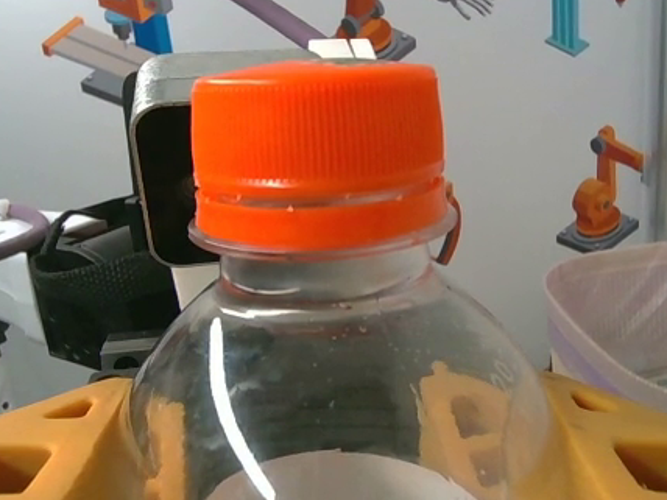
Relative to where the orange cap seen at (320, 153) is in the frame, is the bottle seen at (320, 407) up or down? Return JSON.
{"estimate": "down"}
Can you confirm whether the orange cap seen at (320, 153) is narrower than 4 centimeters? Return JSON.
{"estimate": true}
